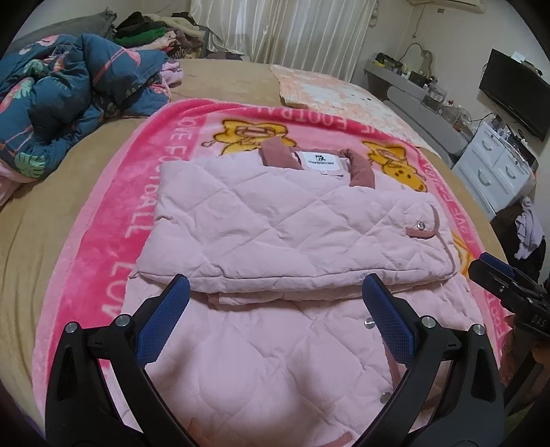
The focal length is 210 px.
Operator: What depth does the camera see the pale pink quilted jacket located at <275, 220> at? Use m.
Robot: 0.226
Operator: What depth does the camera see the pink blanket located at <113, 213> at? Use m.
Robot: 0.272
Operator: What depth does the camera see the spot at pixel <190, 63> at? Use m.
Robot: 1.028
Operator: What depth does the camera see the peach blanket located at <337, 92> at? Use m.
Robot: 0.989
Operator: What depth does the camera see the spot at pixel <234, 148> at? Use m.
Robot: 0.430
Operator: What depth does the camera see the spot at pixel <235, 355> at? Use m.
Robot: 0.165
